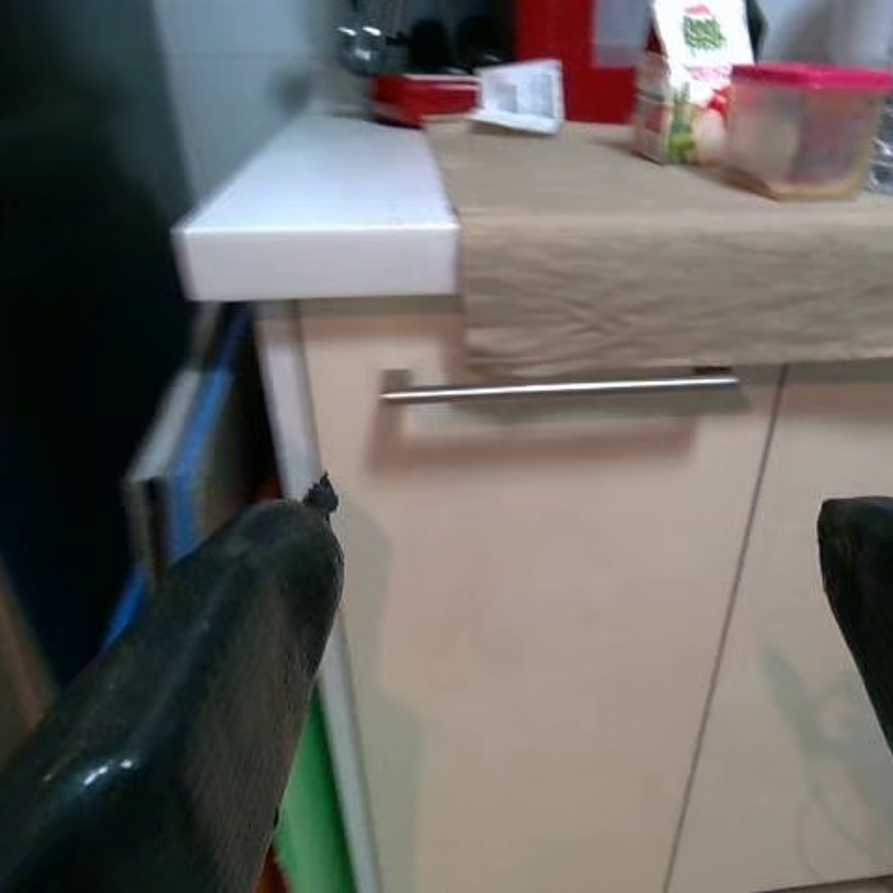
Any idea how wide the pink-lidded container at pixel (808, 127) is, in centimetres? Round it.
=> That'd be about 9 cm.
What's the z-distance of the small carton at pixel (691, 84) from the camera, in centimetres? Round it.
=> Looks like 50 cm.
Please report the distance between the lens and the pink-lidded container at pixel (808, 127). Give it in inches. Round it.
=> The pink-lidded container at pixel (808, 127) sits about 16 in away.
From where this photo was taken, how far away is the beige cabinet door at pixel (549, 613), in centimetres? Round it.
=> Its depth is about 53 cm.
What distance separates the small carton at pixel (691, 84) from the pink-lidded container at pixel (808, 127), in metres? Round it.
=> Approximately 0.13 m.
